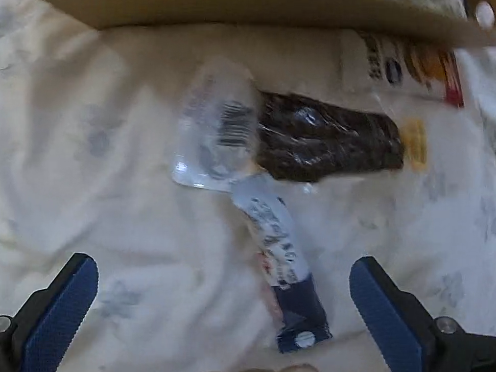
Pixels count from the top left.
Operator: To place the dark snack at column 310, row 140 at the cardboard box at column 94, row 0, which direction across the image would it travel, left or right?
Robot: left
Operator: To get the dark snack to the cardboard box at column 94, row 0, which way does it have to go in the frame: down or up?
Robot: up
